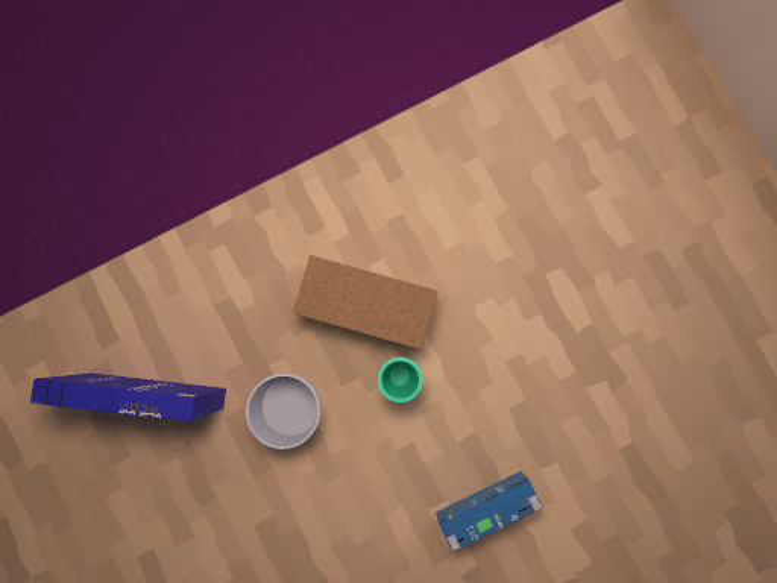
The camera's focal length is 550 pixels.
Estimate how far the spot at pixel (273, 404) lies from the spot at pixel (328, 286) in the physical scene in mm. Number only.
160
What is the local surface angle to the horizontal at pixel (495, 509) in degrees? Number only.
0
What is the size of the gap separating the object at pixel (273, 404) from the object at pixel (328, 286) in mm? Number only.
65
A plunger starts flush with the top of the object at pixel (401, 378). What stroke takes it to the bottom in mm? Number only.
65
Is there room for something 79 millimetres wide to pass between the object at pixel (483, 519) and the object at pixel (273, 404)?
Yes
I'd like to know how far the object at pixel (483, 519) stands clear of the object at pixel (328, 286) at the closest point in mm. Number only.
179
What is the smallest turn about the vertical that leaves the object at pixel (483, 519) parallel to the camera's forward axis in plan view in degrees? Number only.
67
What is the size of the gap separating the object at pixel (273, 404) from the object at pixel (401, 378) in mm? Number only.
69
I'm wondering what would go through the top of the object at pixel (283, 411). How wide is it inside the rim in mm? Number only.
76
